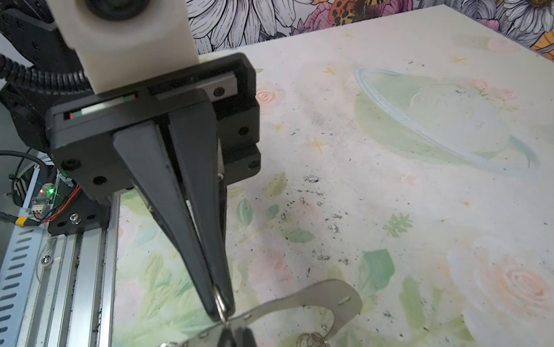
### How far from the camera would you say pixel 236,160 is (inches)?
6.8 inches

### is pixel 251,19 nearer to camera compared to pixel 366,315
no

### Farther one, pixel 304,152 or pixel 202,214?
pixel 304,152

### How far would I have to move to get from pixel 304,152 to pixel 251,19 in a straight line (inches)?
15.1 inches

### how far away is pixel 221,295 from the camera in this shot
[inches]
4.4 inches

### How far are pixel 221,295 and pixel 366,315 from each other (inches)?
8.3 inches

### How far off is pixel 172,147 from whoever took this picture (inches)?
5.0 inches

